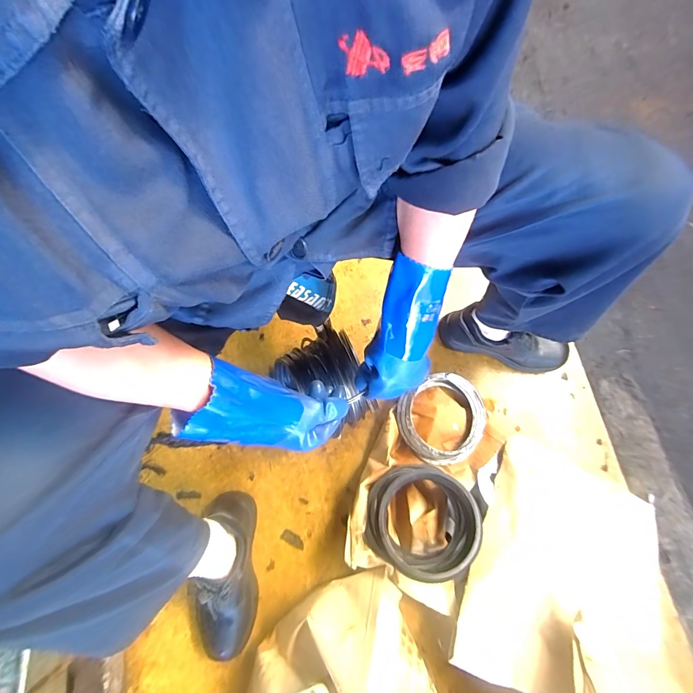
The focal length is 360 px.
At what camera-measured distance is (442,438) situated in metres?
0.738

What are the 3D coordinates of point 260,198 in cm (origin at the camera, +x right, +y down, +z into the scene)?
(-4.9, -8.4, 20.4)

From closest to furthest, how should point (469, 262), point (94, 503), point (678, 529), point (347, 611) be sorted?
point (94, 503)
point (469, 262)
point (347, 611)
point (678, 529)

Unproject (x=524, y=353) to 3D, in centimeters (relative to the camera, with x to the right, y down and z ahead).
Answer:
(35.9, 1.5, 73.1)

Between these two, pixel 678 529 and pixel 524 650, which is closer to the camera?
pixel 524 650

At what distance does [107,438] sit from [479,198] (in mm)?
402

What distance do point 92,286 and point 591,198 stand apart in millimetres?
392

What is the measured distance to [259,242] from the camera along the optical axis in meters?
0.220

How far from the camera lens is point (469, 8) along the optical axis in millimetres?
178

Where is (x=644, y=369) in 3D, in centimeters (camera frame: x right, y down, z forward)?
(64.5, 4.9, 78.0)

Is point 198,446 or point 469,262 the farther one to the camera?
point 198,446

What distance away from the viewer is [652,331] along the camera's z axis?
793mm

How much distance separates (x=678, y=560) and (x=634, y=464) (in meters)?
0.185

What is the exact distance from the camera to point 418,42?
175 millimetres

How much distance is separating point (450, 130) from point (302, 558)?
0.727m

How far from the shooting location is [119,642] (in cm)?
44.7

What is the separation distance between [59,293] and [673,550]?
40.48 inches

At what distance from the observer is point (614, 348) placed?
797 millimetres

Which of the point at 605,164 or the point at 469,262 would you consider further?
the point at 469,262

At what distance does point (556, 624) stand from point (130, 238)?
0.821 metres

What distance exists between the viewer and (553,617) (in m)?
0.616

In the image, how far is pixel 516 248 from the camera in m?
0.407

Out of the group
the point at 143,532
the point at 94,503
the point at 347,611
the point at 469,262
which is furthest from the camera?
the point at 347,611
